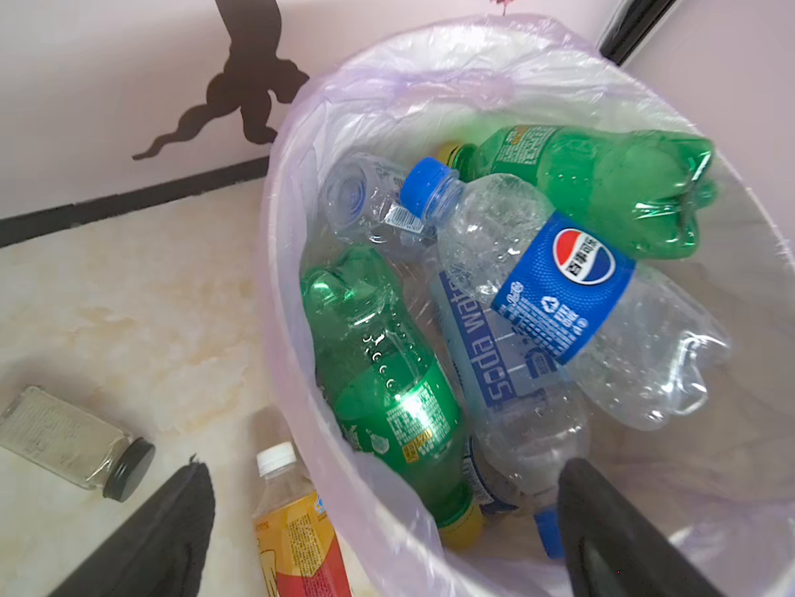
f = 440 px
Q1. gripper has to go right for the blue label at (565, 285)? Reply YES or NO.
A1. YES

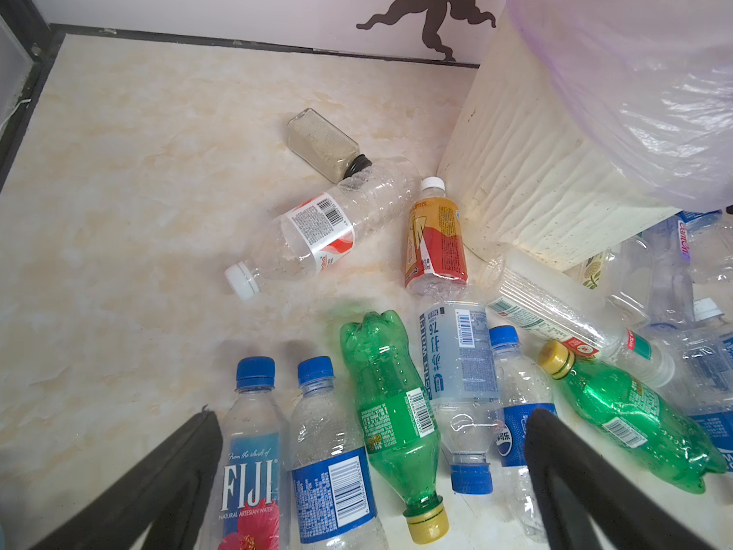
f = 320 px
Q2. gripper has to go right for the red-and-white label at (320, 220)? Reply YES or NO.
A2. NO

